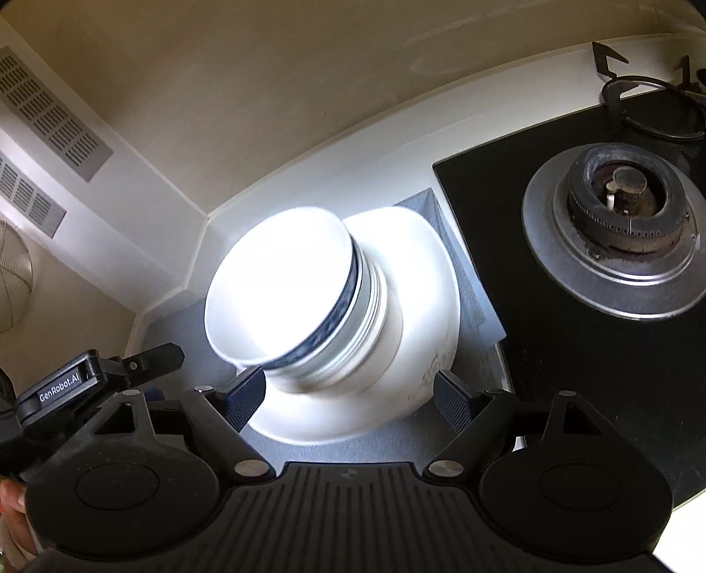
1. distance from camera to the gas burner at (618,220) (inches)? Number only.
6.9
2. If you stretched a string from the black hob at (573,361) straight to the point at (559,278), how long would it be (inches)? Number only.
2.6
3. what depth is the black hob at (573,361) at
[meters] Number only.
0.184
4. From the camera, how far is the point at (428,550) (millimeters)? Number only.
37
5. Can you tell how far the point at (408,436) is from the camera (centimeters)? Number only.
22.2
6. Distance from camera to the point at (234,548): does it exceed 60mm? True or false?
false
